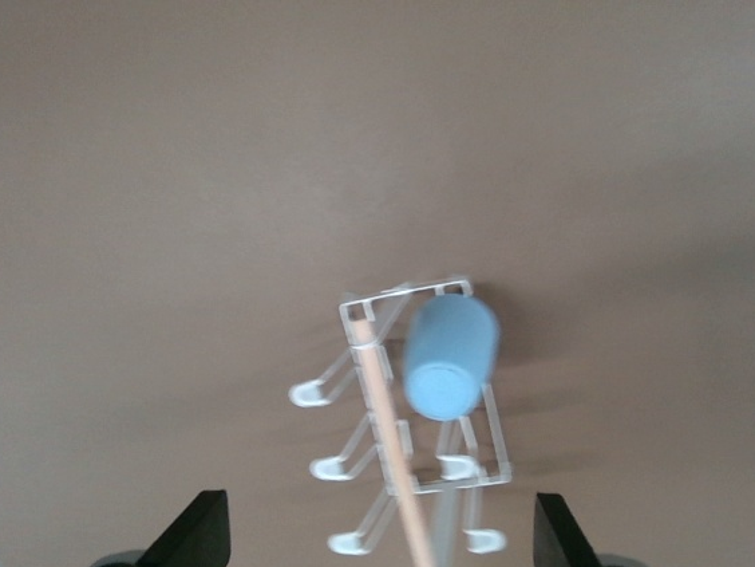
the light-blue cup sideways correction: Right 40 millimetres
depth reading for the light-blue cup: 400 millimetres
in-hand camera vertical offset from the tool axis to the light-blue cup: Up 31 millimetres
